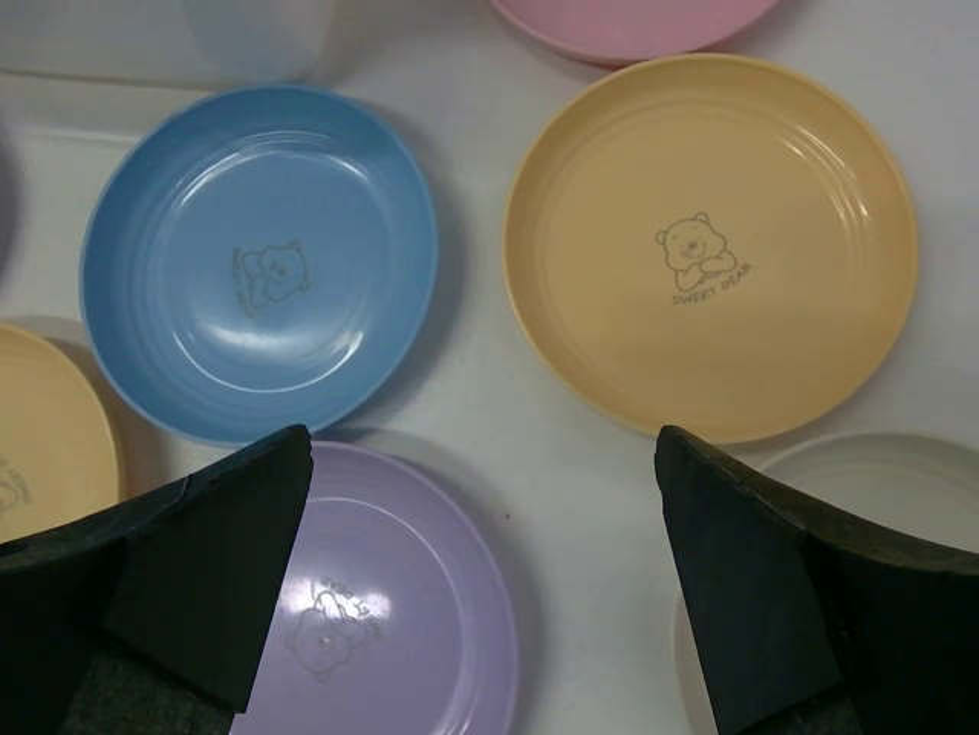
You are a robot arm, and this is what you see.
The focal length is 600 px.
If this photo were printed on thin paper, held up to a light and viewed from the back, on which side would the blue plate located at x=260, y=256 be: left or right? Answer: right
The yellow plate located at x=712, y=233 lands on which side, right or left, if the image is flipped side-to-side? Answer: left
